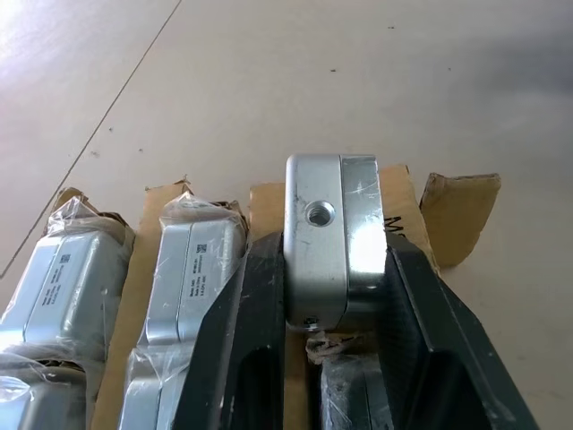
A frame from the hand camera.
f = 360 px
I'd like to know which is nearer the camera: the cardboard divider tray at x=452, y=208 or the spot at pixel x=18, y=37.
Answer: cardboard divider tray at x=452, y=208
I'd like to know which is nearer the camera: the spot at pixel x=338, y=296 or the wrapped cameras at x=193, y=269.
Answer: spot at pixel x=338, y=296
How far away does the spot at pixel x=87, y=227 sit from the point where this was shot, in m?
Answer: 0.13
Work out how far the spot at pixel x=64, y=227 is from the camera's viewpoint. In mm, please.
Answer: 126
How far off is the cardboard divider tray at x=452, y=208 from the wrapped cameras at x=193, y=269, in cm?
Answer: 9
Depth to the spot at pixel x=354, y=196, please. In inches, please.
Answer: 3
